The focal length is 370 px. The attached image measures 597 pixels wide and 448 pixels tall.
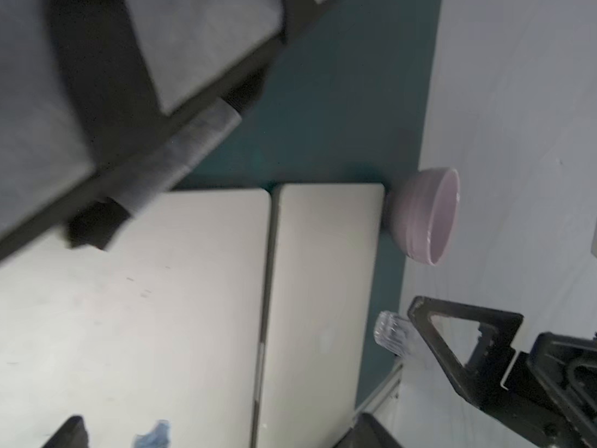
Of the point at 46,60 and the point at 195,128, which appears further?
the point at 195,128

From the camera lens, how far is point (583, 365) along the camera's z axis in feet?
0.730

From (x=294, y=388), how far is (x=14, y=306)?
28.8 centimetres

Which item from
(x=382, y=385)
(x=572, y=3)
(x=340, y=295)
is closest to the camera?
(x=340, y=295)

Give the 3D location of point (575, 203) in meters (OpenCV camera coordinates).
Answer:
(0.347, -0.023, 0.564)

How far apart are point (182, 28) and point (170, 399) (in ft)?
0.653

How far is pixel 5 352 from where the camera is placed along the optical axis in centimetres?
13.3

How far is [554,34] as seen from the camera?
553 mm

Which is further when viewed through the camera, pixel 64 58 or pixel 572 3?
pixel 572 3

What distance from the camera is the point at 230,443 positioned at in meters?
0.285

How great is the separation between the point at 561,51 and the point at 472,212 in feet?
0.700

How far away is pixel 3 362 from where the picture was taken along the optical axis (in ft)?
0.435

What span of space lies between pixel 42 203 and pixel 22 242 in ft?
0.049

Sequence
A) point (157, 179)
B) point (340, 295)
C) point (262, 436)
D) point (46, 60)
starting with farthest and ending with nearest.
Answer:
point (340, 295)
point (262, 436)
point (157, 179)
point (46, 60)

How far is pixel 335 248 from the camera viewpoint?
0.390m

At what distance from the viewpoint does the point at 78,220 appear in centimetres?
14.8

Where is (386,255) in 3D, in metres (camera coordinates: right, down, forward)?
(0.116, 0.042, 0.547)

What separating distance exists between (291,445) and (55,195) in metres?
0.358

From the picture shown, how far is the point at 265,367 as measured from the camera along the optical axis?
31.4cm

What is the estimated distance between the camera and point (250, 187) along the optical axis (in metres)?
0.267

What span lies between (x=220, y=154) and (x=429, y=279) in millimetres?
525

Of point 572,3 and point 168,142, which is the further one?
point 572,3

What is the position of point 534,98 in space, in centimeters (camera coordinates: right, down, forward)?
(30.2, -15.5, 57.1)
